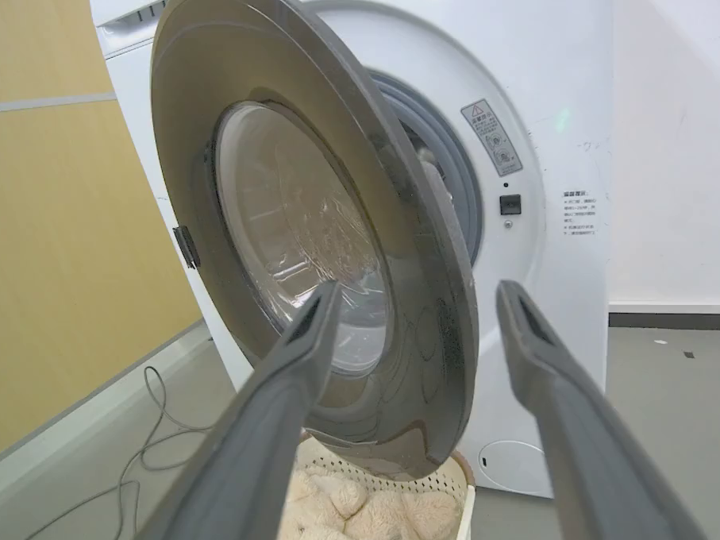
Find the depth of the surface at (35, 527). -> Roughly 80.3 cm
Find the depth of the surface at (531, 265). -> Roughly 42.4 cm
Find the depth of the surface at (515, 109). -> Roughly 35.3 cm
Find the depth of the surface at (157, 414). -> Roughly 106.0 cm
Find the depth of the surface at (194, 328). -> Roughly 133.6 cm
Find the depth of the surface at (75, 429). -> Roughly 104.3 cm
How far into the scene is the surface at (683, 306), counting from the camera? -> Roughly 79.8 cm
